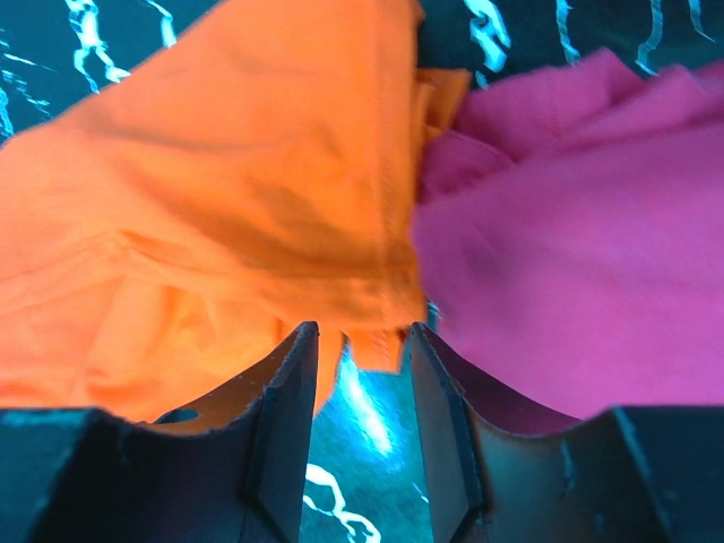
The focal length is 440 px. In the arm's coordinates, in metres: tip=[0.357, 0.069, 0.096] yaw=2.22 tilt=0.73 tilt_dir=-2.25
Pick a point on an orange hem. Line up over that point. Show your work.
Orange hem: at (373, 328)
Where the gripper would land: (382, 307)
Error right in the picture ≈ -0.004 m
Error up in the picture ≈ -0.009 m
Picture right, in the arm's axes = (cos(yaw), sin(yaw)) = (cos(2.22), sin(2.22)) = (-0.605, 0.797)
Picture up, in the arm's axes = (-sin(yaw), cos(yaw)) = (-0.797, -0.605)
Move = error right × picture right + error up × picture up = -0.004 × (-0.605, 0.797) + (-0.009) × (-0.797, -0.605) = (0.010, 0.002) m
Goal = tip + move = (0.357, 0.069) + (0.010, 0.002) = (0.367, 0.071) m
Length of the move = √(0.010² + 0.002²) = 0.010 m
Already lined up (within 0.02 m)? 0.010 < 0.02, so yes
